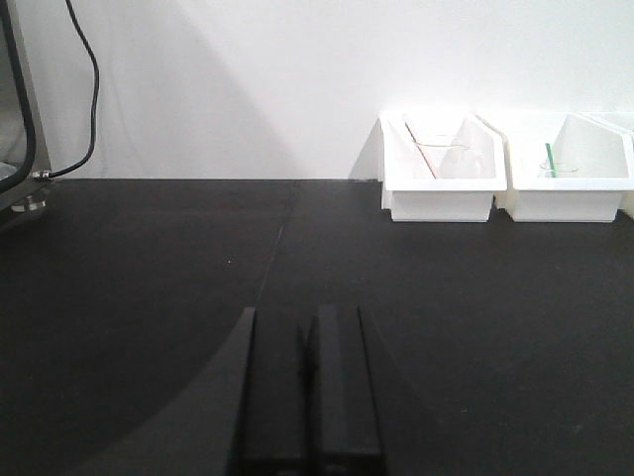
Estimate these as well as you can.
The estimated depth of the spot at (412,181) from the camera is 64.6 centimeters.
The camera sees the spot at (559,55) at a depth of 78.7 centimeters.
Checking the spot at (349,427) against the spot at (606,435), the farther from the camera turns out to be the spot at (606,435).
In this image, the depth of the spot at (114,104) is roughly 87.4 centimeters.
Looking through the camera, the spot at (577,300) is about 48.2 centimeters away.
The spot at (372,263) has a depth from the camera of 57.1 centimeters.
As the crow flies, the spot at (372,263) to the spot at (412,181) is 14.0 centimeters.
